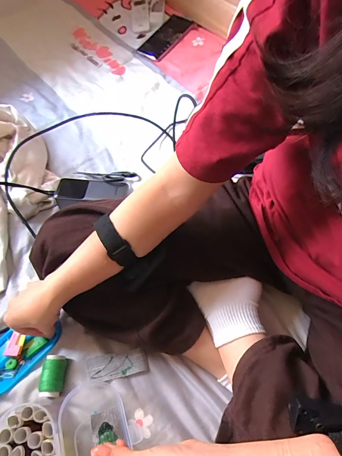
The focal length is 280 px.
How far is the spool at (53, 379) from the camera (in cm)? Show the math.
Edges: (57, 355), (49, 398)
Real span ≈ 6.3 cm
Span in pixels = √((57 - 49)² + (398 - 355)²) = 44 px
Depth = focal length · real span / span in pixels = 280 · 6.3 / 44 = 40.1 cm
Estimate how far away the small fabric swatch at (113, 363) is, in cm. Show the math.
Edges: (86, 370), (147, 362)
Real span ≈ 8.9 cm
Span in pixels = √((147 - 86)² + (370 - 362)²) = 62 px
Depth = focal length · real span / span in pixels = 280 · 8.9 / 62 = 40.2 cm
